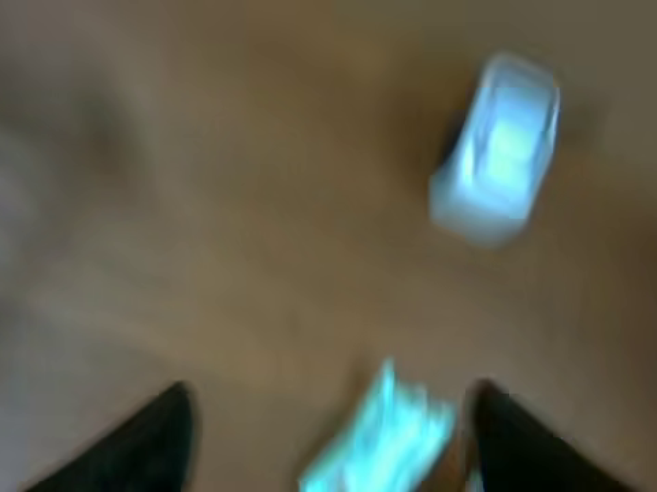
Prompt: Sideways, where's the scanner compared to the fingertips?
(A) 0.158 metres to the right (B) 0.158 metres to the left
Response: (A) 0.158 metres to the right

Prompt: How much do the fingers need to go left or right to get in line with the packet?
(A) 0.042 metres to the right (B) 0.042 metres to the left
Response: (A) 0.042 metres to the right

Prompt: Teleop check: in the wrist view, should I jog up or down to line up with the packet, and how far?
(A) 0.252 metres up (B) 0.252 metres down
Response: (B) 0.252 metres down

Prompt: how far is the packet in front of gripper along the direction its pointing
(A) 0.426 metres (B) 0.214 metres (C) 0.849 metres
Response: (B) 0.214 metres

